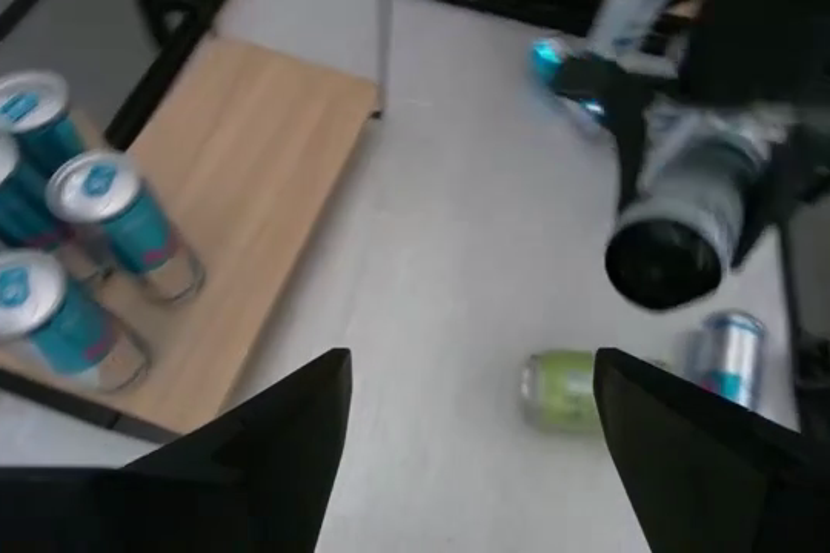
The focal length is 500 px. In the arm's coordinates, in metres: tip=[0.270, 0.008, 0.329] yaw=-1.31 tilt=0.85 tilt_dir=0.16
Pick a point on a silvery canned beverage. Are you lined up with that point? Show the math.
Silvery canned beverage: at (28, 309)
Where the gripper would land, going straight down: (391, 499)
Gap right in the picture ≈ -0.203 m
Gap up in the picture ≈ 0.075 m
Picture right, in the arm's axes = (cos(yaw), sin(yaw)) = (cos(-1.31), sin(-1.31)) = (0.258, -0.966)
Picture up, in the arm's axes = (-sin(yaw), cos(yaw)) = (0.966, 0.258)
Move = gap right × picture right + gap up × picture up = -0.203 × (0.258, -0.966) + 0.075 × (0.966, 0.258) = (0.020, 0.215) m
Goal = tip + move = (0.270, 0.008) + (0.020, 0.215) = (0.290, 0.223) m
Distance to move = √(0.020² + 0.215²) = 0.216 m
Lined up (within 0.02 m)? 0.216 ≥ 0.02, so no
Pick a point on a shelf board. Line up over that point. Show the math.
Shelf board: at (246, 140)
Where the gripper would land, going straight down: (391, 499)
Gap right in the picture ≈ -0.154 m
Gap up in the picture ≈ 0.315 m
Picture right, in the arm's axes = (cos(yaw), sin(yaw)) = (cos(-1.31), sin(-1.31)) = (0.258, -0.966)
Picture up, in the arm's axes = (-sin(yaw), cos(yaw)) = (0.966, 0.258)
Move = gap right × picture right + gap up × picture up = -0.154 × (0.258, -0.966) + 0.315 × (0.966, 0.258) = (0.265, 0.230) m
Goal = tip + move = (0.270, 0.008) + (0.265, 0.230) = (0.535, 0.238) m
Distance to move = √(0.265² + 0.230²) = 0.351 m
Lined up before the move (within 0.02 m)? 0.351 ≥ 0.02, so no
